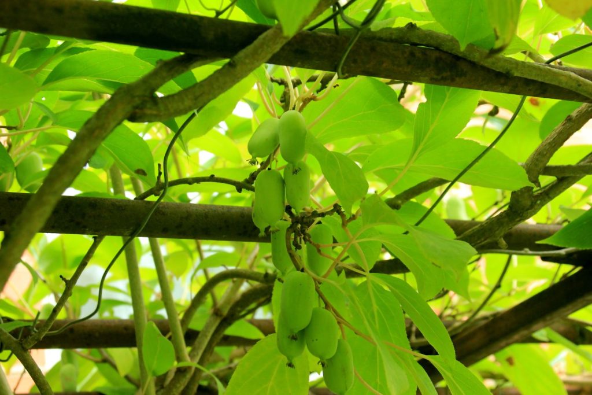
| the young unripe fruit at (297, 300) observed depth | 35.8 cm |
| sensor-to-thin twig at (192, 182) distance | 41.3 cm |
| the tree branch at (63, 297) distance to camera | 41.8 cm |
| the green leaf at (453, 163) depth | 42.0 cm |
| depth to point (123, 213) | 40.9 cm |
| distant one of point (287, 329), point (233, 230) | point (233, 230) |
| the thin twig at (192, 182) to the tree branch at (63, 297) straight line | 8.6 cm |
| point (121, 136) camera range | 44.3 cm |
